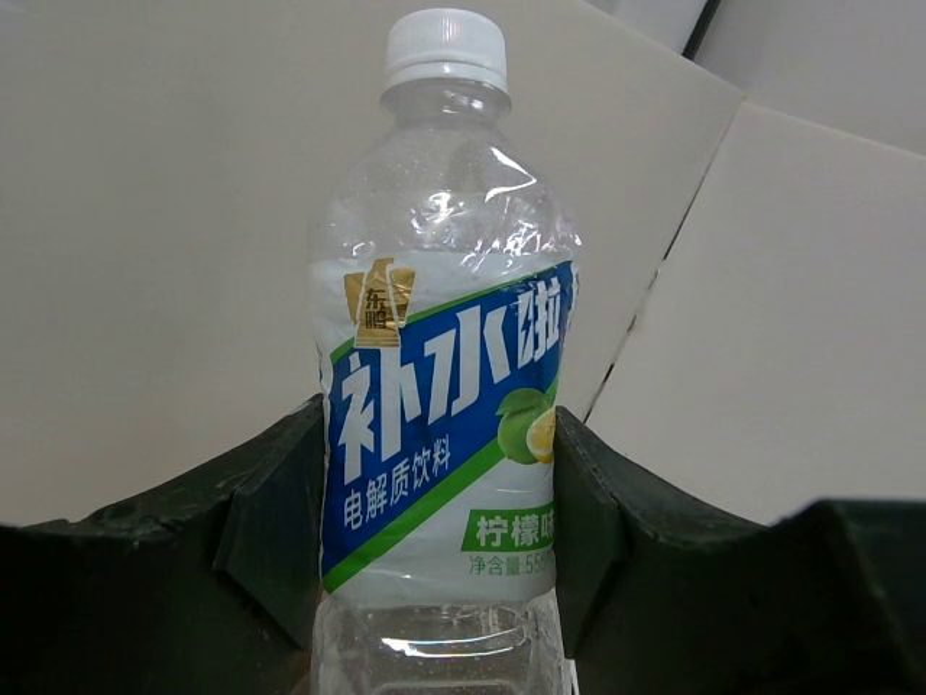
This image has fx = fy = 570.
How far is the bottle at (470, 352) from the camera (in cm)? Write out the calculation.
Real size ~ 5.1 cm
Opposite edges: (320, 352), (560, 352)
Apparent size = 560 - 320 = 240 px
Depth = focal length * real size / apparent size = 570 * 5.1 / 240 = 12.1 cm
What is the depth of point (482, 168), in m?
0.126
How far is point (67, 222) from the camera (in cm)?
22.1
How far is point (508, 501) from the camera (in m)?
0.114
